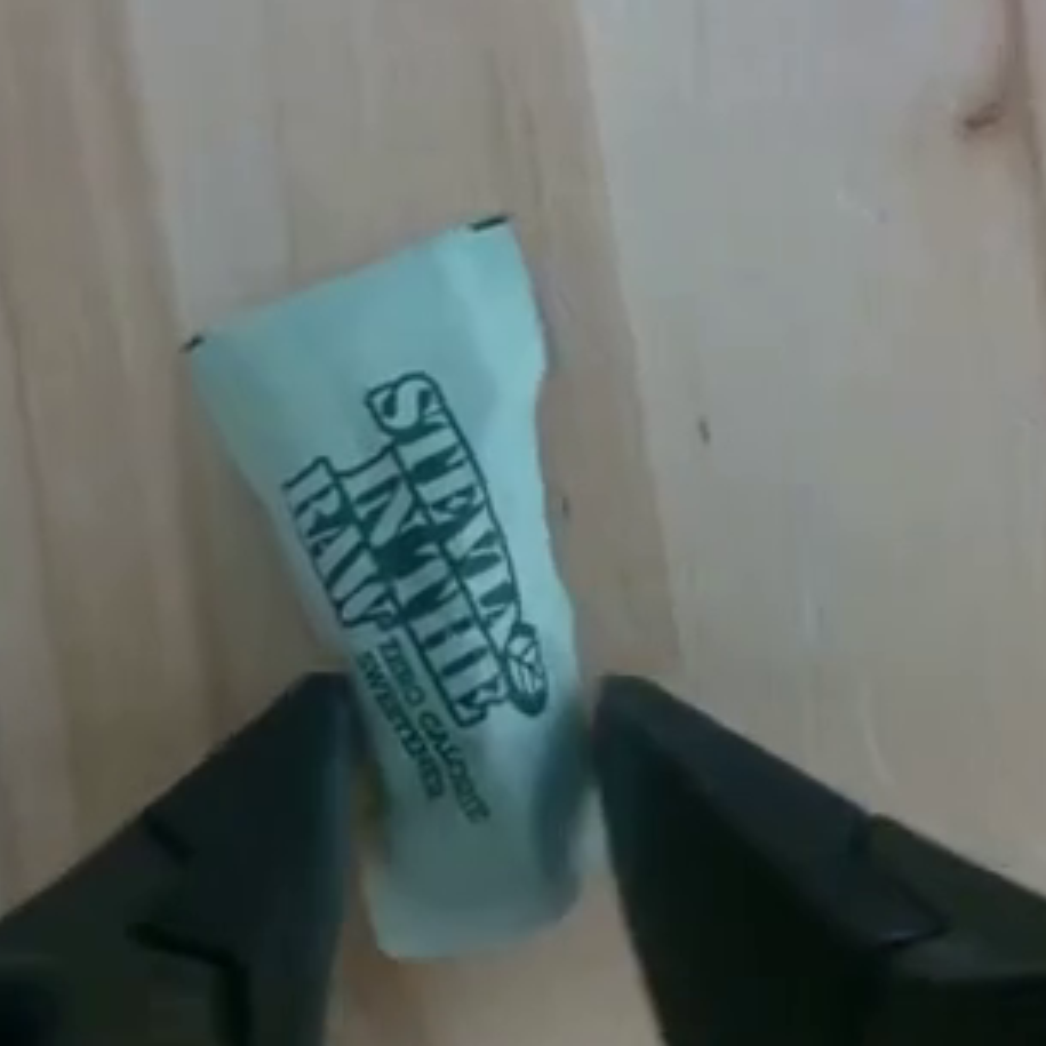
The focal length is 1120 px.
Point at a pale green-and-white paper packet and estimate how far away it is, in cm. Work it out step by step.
Location: (423, 615)
Opposite edges: (343, 276), (558, 921)
Size in the image = √((558 - 343)² + (921 - 276)²) = 680 px
Physical size ≈ 6.2 cm
Depth = focal length · physical size / size in the image = 1120 · 6.2 / 680 = 10.2 cm
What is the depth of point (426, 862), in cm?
10.2
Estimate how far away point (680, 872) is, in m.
0.088
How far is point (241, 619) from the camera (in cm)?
10.9
